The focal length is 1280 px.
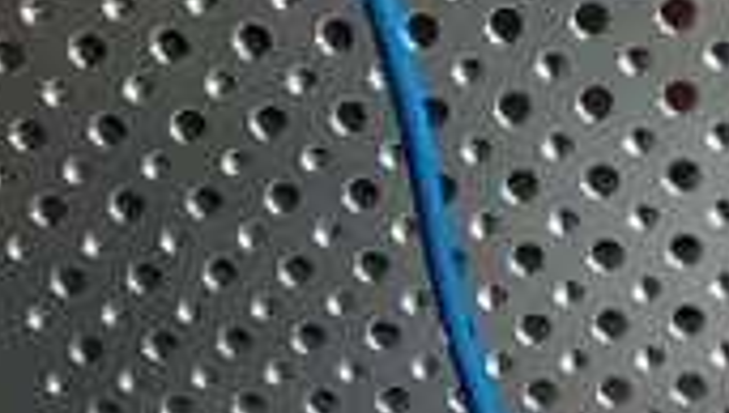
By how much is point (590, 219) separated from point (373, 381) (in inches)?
2.93

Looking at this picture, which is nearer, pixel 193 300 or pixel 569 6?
pixel 569 6

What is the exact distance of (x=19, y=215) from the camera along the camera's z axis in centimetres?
34.2

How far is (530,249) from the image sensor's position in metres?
0.327

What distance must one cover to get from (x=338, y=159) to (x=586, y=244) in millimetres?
65

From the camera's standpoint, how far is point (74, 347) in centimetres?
35.5

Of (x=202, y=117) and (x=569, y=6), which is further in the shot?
(x=202, y=117)

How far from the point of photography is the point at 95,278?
0.345 m

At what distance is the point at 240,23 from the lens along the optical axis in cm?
31.3

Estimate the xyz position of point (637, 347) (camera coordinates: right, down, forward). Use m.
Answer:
(0.071, 0.036, 0.327)

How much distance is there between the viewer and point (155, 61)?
32.0cm

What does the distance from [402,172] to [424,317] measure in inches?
1.58

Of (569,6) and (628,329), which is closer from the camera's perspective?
(569,6)

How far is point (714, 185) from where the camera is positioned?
308 mm

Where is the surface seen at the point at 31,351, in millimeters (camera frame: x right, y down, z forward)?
(-88, 39, 357)

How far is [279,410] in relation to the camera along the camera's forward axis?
352 mm

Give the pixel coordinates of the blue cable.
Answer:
(411,129)

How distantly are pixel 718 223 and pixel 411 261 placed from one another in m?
0.078
